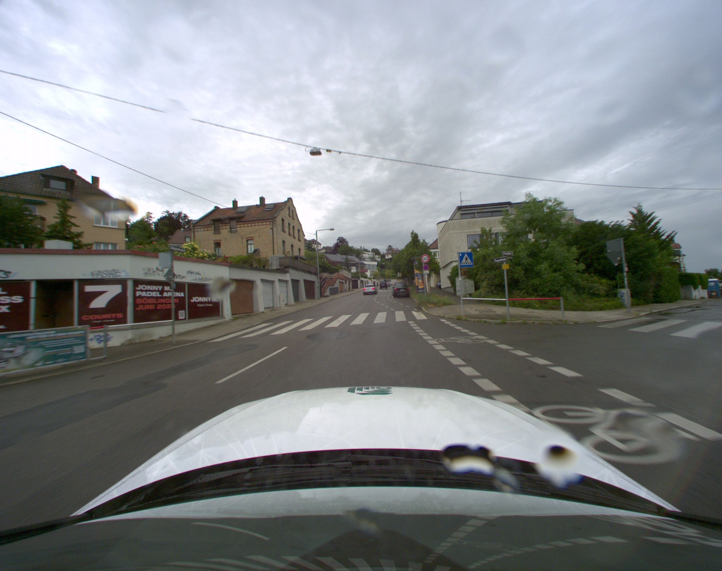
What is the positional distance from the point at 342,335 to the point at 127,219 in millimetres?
33649

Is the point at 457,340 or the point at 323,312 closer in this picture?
the point at 457,340

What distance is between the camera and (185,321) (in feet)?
42.0

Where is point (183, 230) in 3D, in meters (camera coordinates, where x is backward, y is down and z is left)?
(-73.65, -14.29, 49.81)

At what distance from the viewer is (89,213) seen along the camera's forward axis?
24668mm

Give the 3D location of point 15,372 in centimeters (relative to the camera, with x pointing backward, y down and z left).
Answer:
(-611, 197, 793)

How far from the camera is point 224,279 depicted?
622 inches

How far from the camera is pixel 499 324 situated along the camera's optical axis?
11362mm

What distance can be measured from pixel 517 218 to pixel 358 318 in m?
12.4

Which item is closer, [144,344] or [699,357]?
[699,357]

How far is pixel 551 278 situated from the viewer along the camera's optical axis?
49.7 feet

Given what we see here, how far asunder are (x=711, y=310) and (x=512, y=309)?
29.3 ft

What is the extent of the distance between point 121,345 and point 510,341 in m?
13.2

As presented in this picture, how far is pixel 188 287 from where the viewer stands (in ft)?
43.3

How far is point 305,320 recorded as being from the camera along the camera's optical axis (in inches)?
563

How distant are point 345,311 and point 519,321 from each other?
999 cm

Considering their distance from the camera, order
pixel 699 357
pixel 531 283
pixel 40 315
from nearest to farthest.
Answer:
pixel 699 357
pixel 40 315
pixel 531 283

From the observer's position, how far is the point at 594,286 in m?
17.2

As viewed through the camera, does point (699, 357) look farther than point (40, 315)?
No

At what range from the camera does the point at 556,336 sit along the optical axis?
800 cm

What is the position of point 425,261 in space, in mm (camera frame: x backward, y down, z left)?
(-19512, -1556, -4262)

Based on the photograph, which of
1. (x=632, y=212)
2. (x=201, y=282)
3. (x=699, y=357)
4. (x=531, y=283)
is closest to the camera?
(x=699, y=357)

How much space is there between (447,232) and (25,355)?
95.6 ft
